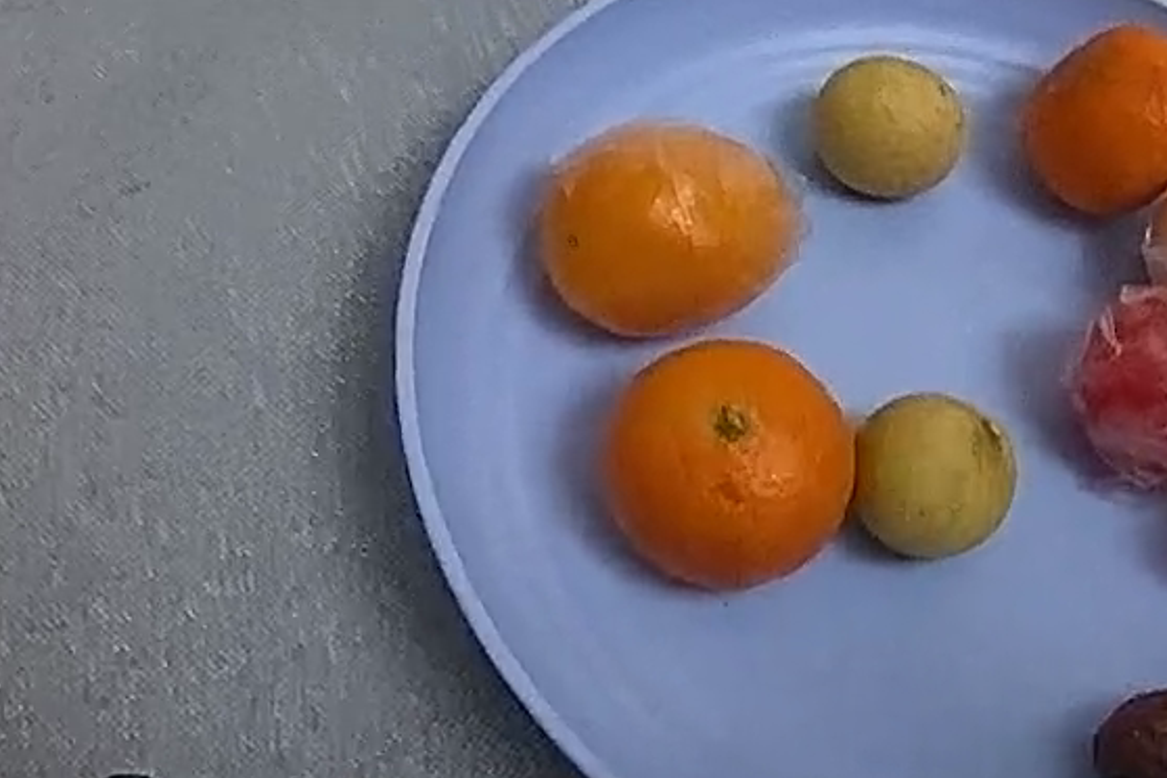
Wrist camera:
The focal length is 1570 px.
Sweeping the red fruit at 1159,392 closer to the yellow-green round fruit at 927,456: fingers go on which side of the red fruit at 1159,392, right or left, in the camera view?
right

If the yellow-green round fruit at 927,456 should be pushed away from the red fruit at 1159,392, do the fingers go on its right or left side in the camera image?
right

If the blue plate at 858,741 were nudged away from the picture's centre line, which way would it travel, left or right?
right

